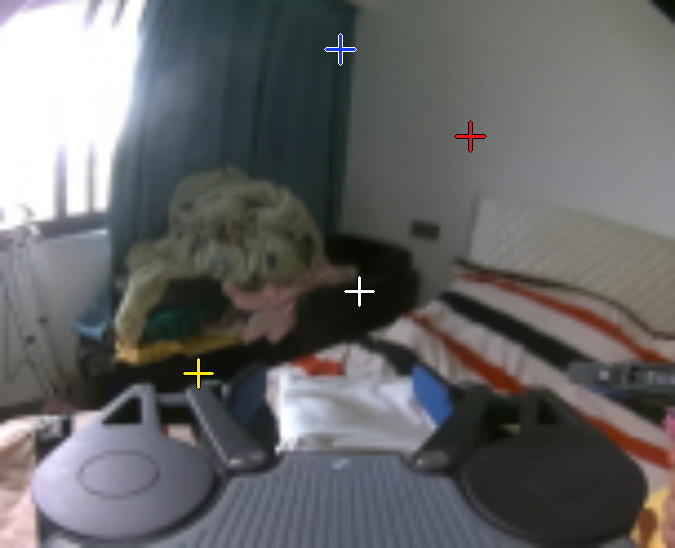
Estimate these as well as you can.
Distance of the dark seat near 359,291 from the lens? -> Its depth is about 131 cm.
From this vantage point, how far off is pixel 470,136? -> 125 cm.
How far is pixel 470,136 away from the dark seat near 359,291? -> Around 89 cm.
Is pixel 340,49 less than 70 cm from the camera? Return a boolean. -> False
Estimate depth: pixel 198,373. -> 110 cm.
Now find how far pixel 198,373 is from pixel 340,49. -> About 204 cm, straight-line.
